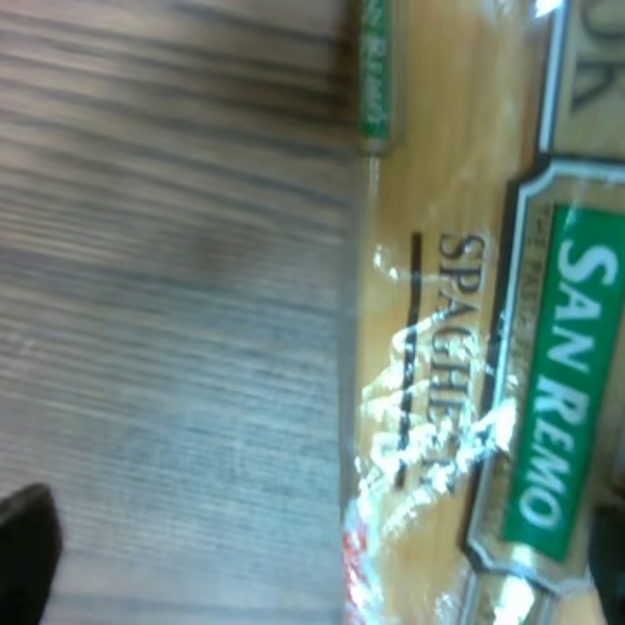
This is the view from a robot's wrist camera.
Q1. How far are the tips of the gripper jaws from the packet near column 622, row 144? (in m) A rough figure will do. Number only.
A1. 0.07

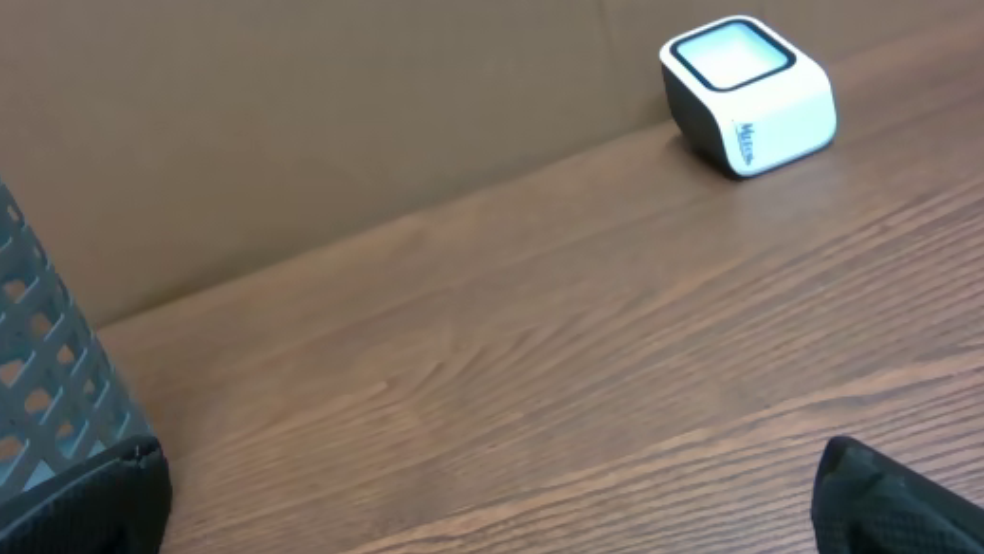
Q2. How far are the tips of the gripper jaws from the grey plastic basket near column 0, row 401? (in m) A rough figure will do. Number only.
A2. 0.26

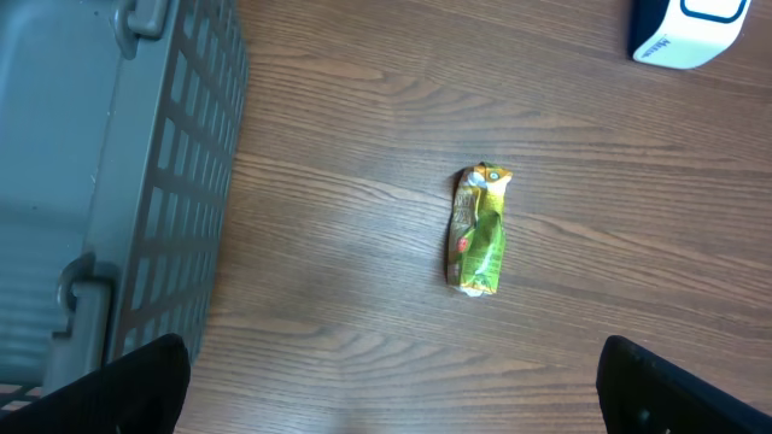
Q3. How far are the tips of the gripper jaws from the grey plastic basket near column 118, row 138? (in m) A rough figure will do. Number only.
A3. 0.16

